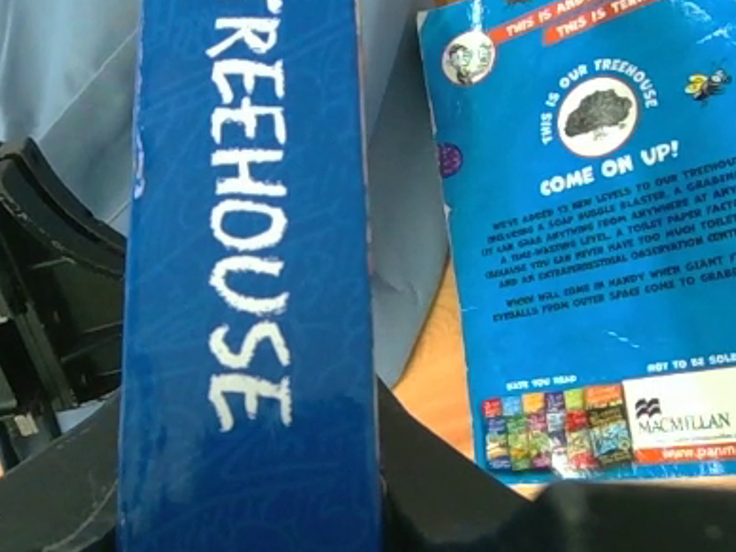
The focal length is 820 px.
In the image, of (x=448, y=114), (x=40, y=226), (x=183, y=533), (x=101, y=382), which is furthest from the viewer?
(x=448, y=114)

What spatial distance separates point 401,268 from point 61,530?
1.000ft

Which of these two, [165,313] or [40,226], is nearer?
[165,313]

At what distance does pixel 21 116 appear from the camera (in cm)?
43.5

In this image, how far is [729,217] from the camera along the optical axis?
0.914 feet

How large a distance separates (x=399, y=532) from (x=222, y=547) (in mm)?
16

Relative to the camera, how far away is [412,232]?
0.370 m

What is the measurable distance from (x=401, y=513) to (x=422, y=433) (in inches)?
0.99

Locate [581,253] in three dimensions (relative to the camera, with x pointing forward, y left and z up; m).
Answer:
(0.307, -0.075, 0.008)

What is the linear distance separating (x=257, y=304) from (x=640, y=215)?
0.244 meters

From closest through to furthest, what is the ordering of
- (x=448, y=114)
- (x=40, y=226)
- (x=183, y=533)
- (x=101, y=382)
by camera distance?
(x=183, y=533)
(x=40, y=226)
(x=101, y=382)
(x=448, y=114)

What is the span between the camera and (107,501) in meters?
0.079

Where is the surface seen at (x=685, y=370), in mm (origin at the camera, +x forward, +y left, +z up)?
(281, -102, -31)

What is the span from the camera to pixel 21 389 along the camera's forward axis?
0.288 metres

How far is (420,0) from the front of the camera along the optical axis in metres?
0.361

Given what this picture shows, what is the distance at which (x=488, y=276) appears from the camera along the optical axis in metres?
0.326

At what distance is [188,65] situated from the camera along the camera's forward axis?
8.2 cm

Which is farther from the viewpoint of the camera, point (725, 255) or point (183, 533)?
point (725, 255)

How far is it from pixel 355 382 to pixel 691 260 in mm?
233

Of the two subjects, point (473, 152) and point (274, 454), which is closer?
point (274, 454)

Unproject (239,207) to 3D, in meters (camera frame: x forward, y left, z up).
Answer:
(0.078, 0.013, 0.007)

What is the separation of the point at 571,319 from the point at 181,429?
9.81 inches

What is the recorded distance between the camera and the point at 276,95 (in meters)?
0.083
